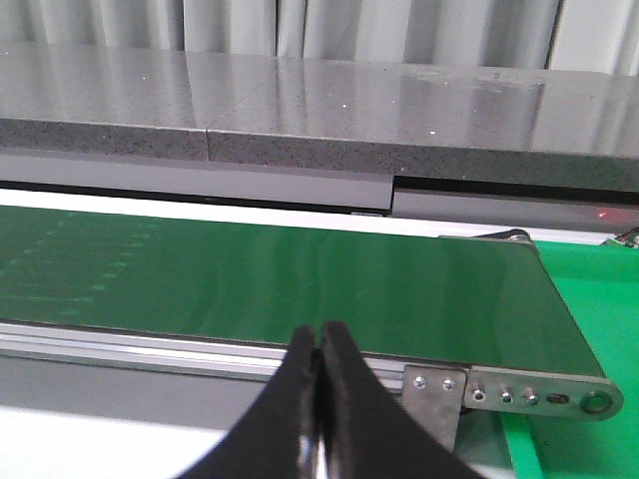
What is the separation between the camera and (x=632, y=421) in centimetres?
32.8

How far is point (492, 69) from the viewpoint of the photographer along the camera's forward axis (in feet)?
3.431

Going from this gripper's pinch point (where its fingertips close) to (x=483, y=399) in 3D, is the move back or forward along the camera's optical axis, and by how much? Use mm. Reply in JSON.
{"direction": "forward", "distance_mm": 154}

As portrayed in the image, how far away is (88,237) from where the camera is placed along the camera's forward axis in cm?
38.9

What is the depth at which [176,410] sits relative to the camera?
1.076 feet

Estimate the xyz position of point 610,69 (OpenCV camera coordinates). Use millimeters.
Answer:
(633, -342, 1067)

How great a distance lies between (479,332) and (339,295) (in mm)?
90

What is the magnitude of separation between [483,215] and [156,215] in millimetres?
390

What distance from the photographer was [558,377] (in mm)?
264

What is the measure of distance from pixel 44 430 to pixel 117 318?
8.9 cm

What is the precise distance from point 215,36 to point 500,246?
0.945 m

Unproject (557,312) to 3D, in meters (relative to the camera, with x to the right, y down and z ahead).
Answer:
(0.155, 0.055, 0.319)

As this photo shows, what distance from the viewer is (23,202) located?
1.935 ft

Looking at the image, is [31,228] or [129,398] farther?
[31,228]

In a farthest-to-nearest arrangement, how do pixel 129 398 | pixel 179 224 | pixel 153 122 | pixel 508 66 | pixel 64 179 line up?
pixel 508 66 → pixel 64 179 → pixel 153 122 → pixel 179 224 → pixel 129 398

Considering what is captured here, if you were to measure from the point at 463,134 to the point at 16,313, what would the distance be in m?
0.486

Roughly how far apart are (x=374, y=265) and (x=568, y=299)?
0.210m

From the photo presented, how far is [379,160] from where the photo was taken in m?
0.559

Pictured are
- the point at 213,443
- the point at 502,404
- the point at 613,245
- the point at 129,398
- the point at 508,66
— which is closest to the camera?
the point at 502,404

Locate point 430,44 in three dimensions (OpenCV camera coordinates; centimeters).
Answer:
(25.5, -40.9, 110.2)

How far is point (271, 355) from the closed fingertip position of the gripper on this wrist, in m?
0.175

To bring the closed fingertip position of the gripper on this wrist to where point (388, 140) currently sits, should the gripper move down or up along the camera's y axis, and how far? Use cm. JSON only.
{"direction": "up", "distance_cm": 13.2}

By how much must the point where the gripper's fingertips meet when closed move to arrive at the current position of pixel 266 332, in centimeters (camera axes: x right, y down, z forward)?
(-3.3, 3.0, 17.6)

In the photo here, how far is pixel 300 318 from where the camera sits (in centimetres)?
30.5

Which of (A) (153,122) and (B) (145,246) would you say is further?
(A) (153,122)

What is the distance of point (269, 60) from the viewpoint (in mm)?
1008

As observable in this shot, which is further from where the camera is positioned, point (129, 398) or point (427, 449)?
point (129, 398)
